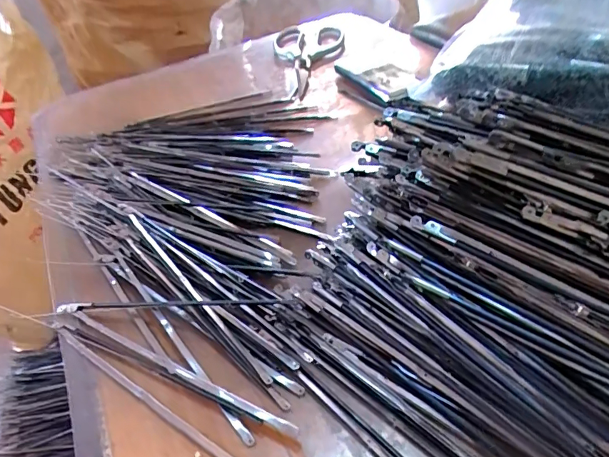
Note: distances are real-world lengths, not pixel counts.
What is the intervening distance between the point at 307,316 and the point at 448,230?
10.0cm

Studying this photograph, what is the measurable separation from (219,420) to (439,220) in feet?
0.540

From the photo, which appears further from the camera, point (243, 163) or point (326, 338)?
point (243, 163)

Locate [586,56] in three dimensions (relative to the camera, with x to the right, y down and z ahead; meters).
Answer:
(0.240, -0.146, 0.387)

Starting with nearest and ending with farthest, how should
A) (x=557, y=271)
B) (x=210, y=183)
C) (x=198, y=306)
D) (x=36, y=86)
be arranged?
(x=557, y=271)
(x=198, y=306)
(x=210, y=183)
(x=36, y=86)

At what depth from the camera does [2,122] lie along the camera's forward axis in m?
0.784

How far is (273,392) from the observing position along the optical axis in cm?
25.6

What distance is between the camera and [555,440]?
19.7cm

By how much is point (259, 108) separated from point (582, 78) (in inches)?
12.21

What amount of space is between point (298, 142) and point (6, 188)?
61.8cm

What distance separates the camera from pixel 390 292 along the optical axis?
267mm

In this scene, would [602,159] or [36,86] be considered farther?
[36,86]

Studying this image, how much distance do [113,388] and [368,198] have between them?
0.193m

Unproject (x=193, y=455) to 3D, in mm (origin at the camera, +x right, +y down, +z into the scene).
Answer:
(-57, 117, 235)

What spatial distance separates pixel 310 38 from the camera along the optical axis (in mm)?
652

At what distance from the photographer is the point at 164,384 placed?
269mm

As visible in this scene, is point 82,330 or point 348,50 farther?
point 348,50

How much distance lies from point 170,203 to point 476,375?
0.263 metres

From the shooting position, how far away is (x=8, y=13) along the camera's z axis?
0.895 m

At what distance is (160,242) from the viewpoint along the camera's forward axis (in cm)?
33.4

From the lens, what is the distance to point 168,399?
0.865 feet

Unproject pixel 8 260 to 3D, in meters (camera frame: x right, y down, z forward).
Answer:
(-0.505, 0.055, 0.775)

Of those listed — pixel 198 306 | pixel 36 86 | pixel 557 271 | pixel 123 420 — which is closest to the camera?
pixel 557 271
